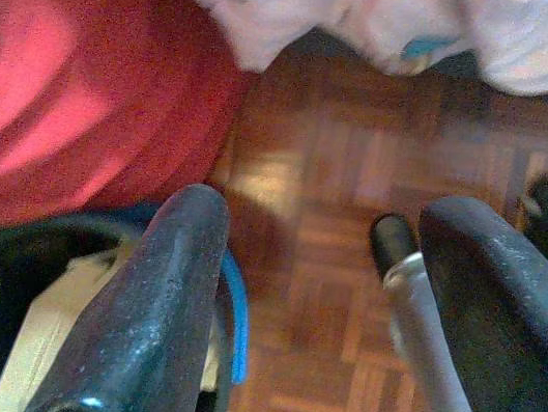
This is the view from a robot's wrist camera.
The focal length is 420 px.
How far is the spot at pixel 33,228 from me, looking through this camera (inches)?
around 16.0 inches

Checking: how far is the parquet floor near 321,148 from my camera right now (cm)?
around 62.5 centimeters

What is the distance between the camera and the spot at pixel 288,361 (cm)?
around 66.1 centimeters

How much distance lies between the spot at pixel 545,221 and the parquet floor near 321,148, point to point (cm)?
around 34.3 centimeters

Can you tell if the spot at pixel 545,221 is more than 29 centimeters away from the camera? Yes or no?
yes

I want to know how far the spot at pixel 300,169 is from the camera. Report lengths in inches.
around 24.8 inches

